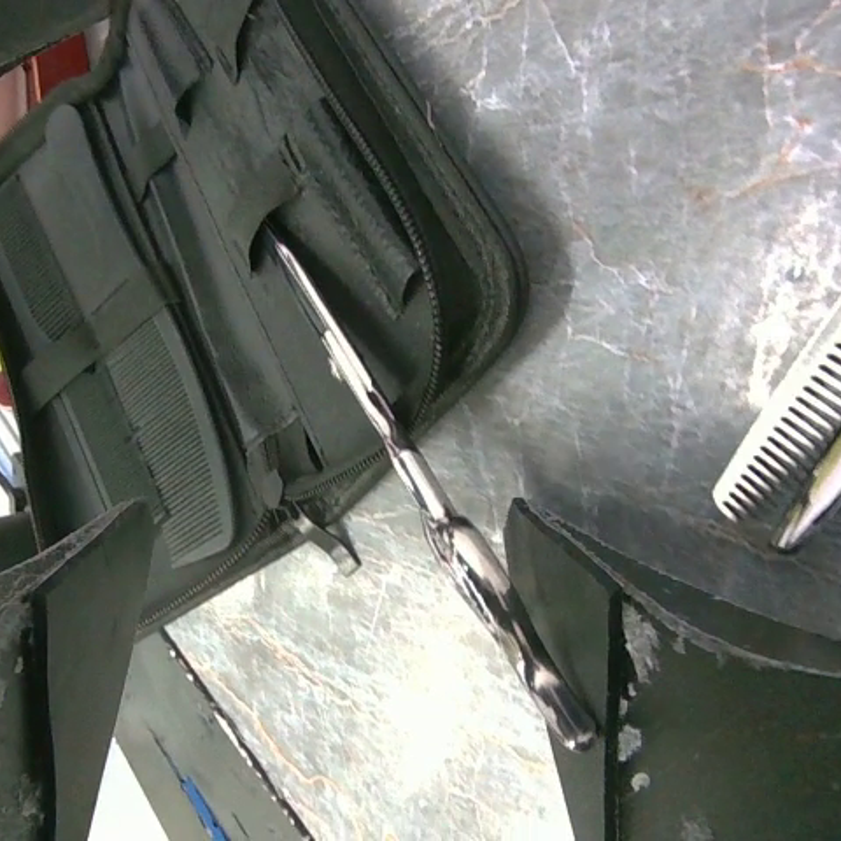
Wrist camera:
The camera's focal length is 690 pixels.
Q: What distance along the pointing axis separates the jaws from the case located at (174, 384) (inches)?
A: 3.3 inches
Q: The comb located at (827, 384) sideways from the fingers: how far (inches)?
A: right by 2.9 inches
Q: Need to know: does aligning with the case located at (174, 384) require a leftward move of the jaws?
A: yes
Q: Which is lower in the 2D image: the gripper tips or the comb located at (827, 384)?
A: the gripper tips
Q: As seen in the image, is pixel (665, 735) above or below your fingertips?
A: below
